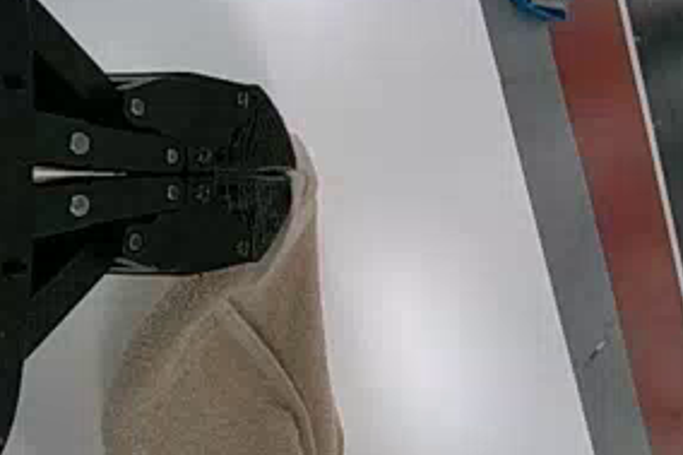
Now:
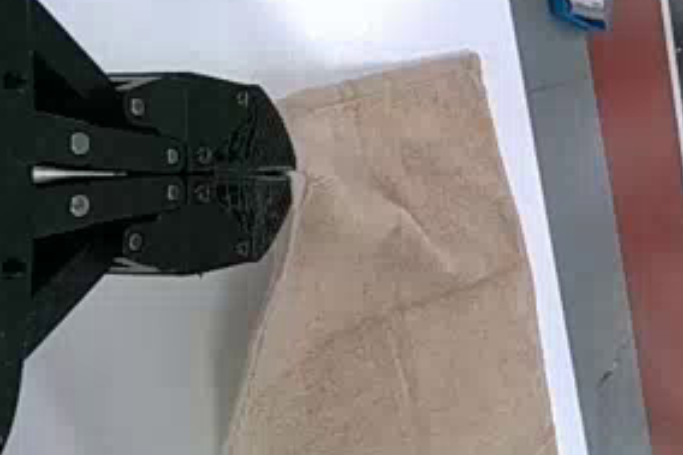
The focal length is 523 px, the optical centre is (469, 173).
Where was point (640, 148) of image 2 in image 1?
[609, 132]
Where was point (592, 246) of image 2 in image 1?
[570, 229]
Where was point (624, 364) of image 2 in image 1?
[612, 345]
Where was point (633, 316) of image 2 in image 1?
[615, 296]
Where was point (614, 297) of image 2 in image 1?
[595, 278]
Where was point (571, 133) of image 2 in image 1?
[540, 120]
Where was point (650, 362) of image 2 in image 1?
[635, 340]
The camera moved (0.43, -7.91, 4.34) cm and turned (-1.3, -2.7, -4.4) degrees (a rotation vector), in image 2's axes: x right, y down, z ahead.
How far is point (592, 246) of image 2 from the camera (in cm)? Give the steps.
In image 1: (570, 229)
Lens distortion: small
Without the rotation = (570, 229) rotated by (1.3, 2.7, 4.4) degrees = (591, 226)
Disparity in y = 226 - 246 = -20 px
Pixels from centre = 226 - 173 = 53 px
Depth = (focal length * move down - pixels from centre * move ahead) / disparity = (523 * (-7.91) - 53 * 4.34) / (-20) = (-4136.93 - 230.02) / (-20) = -4366.95 / (-20) = 218.3 cm
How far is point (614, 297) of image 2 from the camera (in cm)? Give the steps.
In image 1: (595, 278)
Lens distortion: small
Without the rotation = (595, 278) rotated by (1.3, 2.7, 4.4) degrees = (613, 277)
Disparity in y = 277 - 297 = -20 px
Pixels from centre = 277 - 173 = 104 px
Depth = (focal length * move down - pixels from centre * move ahead) / disparity = (523 * (-7.91) - 104 * 4.34) / (-20) = (-4136.93 - 451.36) / (-20) = -4588.29 / (-20) = 229.4 cm
